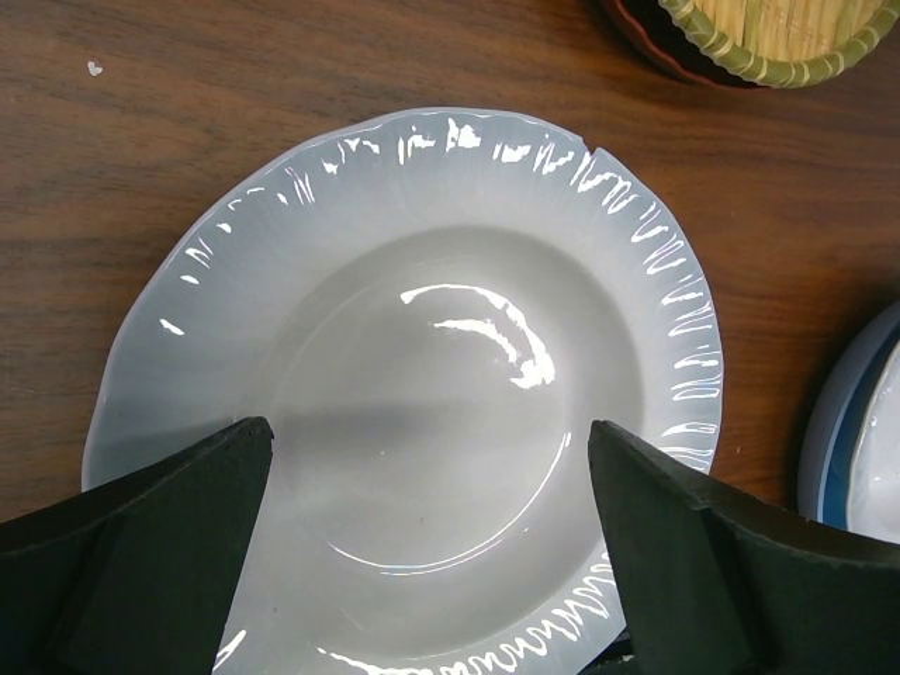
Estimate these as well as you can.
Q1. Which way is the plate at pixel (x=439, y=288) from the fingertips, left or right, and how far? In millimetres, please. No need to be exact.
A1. right: 2

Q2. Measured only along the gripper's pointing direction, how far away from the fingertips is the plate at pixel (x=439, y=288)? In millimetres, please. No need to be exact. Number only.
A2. 58

